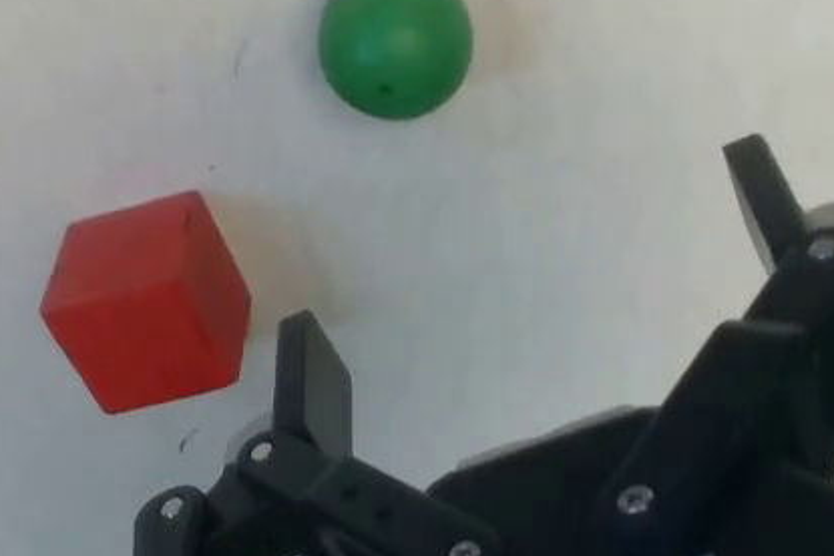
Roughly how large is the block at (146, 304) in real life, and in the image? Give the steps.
Actual span ~ 7.0 cm
Endpoints: (51, 330), (242, 279)
Span in pixels = sqrt((242 - 51)**2 + (330 - 279)**2) = 198 px
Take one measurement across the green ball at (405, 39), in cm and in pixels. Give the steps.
Actual span ~ 4.2 cm
Endpoints: (320, 39), (471, 39)
Span in pixels = 471 - 320 = 151 px
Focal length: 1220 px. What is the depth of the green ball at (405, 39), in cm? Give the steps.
Distance from the camera = focal length * actual span / span in pixels = 1220 * 4.2 / 151 = 33.9 cm
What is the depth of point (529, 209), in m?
0.416
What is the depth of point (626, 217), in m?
0.418
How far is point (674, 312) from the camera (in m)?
0.445
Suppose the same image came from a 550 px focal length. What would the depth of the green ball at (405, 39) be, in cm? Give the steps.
Distance from the camera = focal length * actual span / span in pixels = 550 * 4.2 / 151 = 15.3 cm
